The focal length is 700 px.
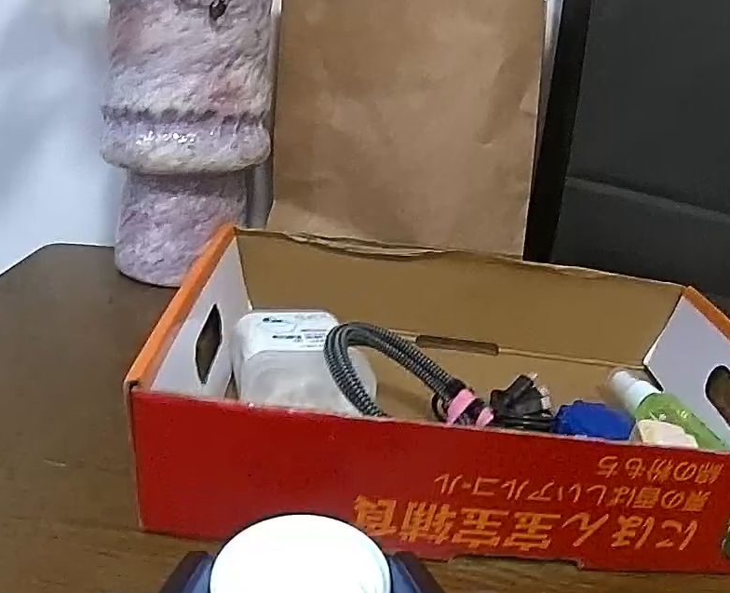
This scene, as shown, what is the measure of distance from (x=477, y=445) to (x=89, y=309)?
0.34 metres

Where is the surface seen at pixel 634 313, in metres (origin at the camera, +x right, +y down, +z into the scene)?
(0.194, 0.007, 0.476)

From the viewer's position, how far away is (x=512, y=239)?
21.14 inches

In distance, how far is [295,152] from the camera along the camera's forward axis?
0.55 metres

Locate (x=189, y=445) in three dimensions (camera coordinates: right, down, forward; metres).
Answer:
(-0.066, 0.055, 0.250)

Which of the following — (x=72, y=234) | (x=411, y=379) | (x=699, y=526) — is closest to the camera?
(x=699, y=526)

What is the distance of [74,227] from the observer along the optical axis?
0.64m

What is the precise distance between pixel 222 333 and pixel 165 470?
0.482 feet

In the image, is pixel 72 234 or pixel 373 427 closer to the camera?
pixel 373 427

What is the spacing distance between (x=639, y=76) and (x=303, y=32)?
0.26 metres

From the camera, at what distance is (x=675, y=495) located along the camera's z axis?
0.859ft

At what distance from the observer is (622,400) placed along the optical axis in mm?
414

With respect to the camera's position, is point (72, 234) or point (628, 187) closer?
point (628, 187)

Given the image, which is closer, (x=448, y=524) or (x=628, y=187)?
(x=448, y=524)

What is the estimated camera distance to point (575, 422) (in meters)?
0.37

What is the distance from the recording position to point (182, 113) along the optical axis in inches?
18.47

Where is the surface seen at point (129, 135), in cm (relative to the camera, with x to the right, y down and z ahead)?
(-16.8, -12.1, 47.9)

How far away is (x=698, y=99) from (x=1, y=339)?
20.38 inches

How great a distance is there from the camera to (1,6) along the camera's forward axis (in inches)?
22.36

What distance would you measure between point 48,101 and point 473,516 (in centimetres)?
55.5

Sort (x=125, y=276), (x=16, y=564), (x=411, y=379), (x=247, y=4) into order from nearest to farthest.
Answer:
(x=16, y=564) < (x=411, y=379) < (x=247, y=4) < (x=125, y=276)

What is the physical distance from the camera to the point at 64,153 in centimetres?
61.8

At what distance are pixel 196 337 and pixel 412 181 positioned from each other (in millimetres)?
253
